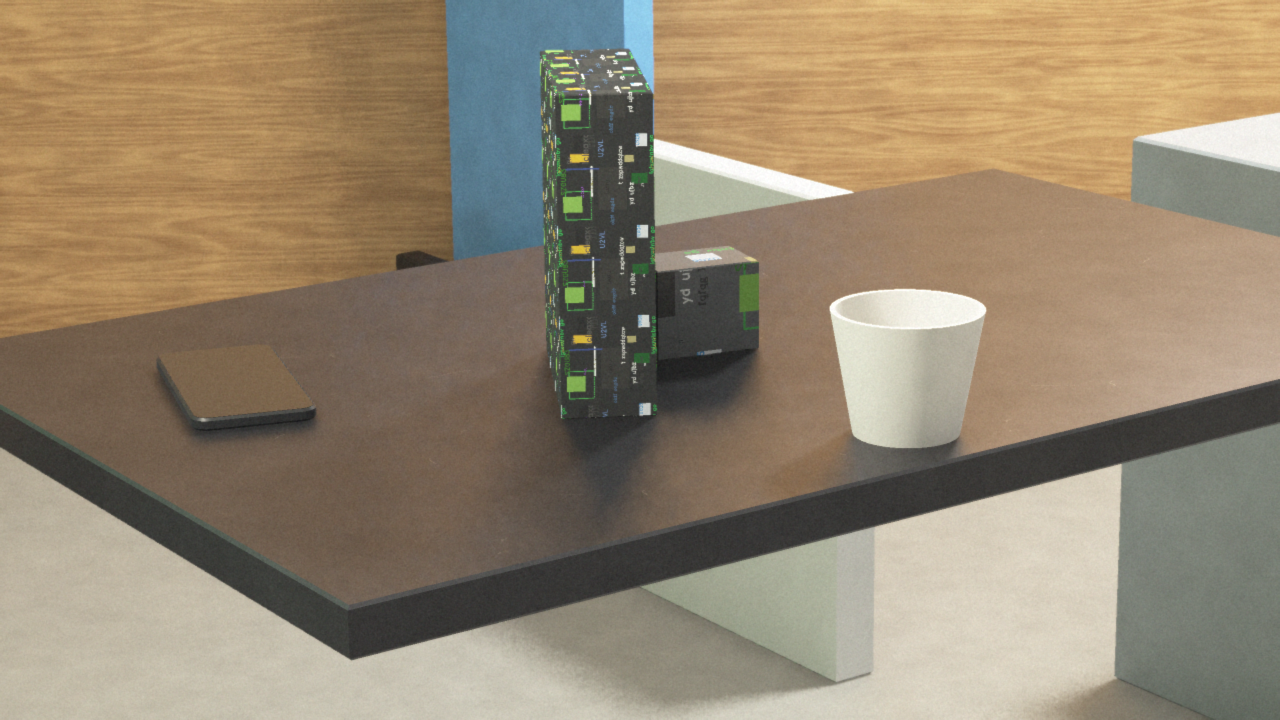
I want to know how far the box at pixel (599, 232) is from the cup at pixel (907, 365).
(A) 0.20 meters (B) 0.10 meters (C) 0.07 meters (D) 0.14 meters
(A)

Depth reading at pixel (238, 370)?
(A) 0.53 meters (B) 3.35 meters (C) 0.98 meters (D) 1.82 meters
(D)

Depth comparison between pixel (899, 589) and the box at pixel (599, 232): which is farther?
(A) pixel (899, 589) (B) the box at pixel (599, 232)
(A)

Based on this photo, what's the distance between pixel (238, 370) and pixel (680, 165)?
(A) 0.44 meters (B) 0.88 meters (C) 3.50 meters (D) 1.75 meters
(D)

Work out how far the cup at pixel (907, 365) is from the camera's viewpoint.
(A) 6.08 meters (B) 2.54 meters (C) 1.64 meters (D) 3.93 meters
(C)

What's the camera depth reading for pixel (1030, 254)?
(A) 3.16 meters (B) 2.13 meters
(B)

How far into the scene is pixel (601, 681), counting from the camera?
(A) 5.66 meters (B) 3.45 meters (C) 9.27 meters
(B)

